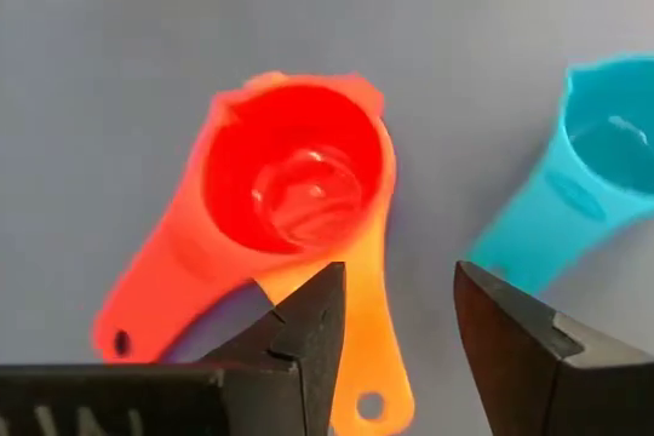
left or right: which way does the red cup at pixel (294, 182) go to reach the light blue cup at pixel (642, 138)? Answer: right
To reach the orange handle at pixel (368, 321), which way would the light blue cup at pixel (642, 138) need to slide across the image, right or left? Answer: left
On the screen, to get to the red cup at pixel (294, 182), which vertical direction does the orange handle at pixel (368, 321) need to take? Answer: up
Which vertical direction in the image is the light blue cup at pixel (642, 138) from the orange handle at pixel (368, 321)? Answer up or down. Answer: up
